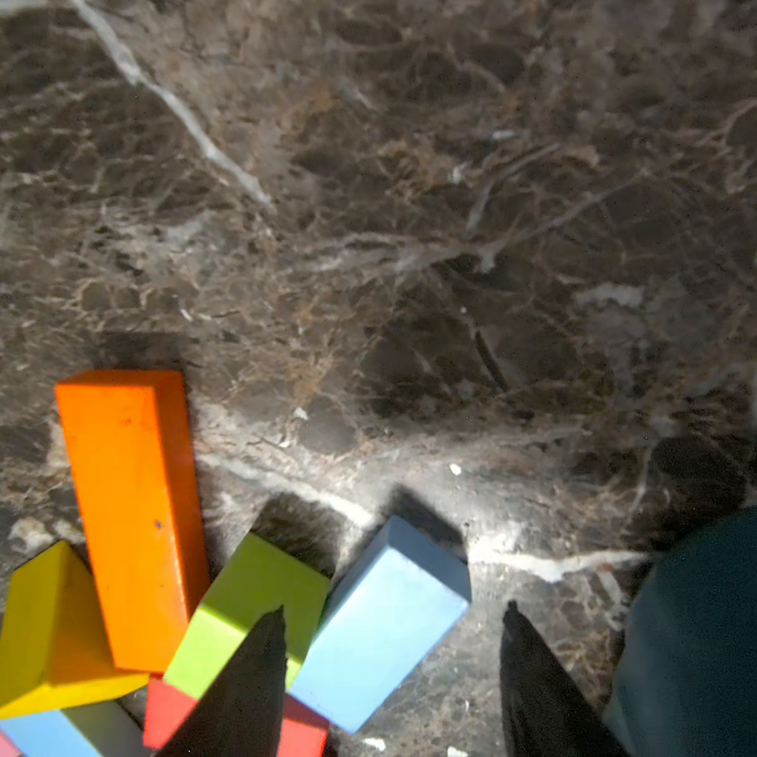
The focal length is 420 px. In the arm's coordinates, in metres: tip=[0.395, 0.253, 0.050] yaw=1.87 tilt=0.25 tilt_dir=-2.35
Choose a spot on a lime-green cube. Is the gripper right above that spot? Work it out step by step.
Lime-green cube: at (247, 604)
Where the gripper would land: (400, 573)
Error right in the picture: about -0.041 m
Error up in the picture: about -0.007 m
Picture right, in the arm's axes = (cos(yaw), sin(yaw)) = (cos(1.87), sin(1.87)) = (-0.295, 0.956)
Picture up, in the arm's axes = (-sin(yaw), cos(yaw)) = (-0.956, -0.295)
Move = error right * picture right + error up * picture up = -0.041 * (-0.295, 0.956) + (-0.007) * (-0.956, -0.295) = (0.019, -0.037) m
Target = tip + move = (0.395, 0.253) + (0.019, -0.037) = (0.414, 0.216) m
Distance to move = sqrt(0.019^2 + (-0.037)^2) = 0.042 m
Lined up (within 0.02 m)? 0.042 >= 0.02, so no
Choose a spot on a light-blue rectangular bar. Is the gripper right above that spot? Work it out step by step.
Light-blue rectangular bar: at (381, 646)
Where the gripper would land: (400, 573)
Error right in the picture: about -0.005 m
Error up in the picture: about -0.024 m
Picture right, in the arm's axes = (cos(yaw), sin(yaw)) = (cos(1.87), sin(1.87)) = (-0.295, 0.956)
Picture up, in the arm's axes = (-sin(yaw), cos(yaw)) = (-0.956, -0.295)
Move = error right * picture right + error up * picture up = -0.005 * (-0.295, 0.956) + (-0.024) * (-0.956, -0.295) = (0.024, 0.002) m
Target = tip + move = (0.395, 0.253) + (0.024, 0.002) = (0.419, 0.255) m
Distance to move = sqrt(0.024^2 + 0.002^2) = 0.024 m
Lined up (within 0.02 m)? 0.024 >= 0.02, so no
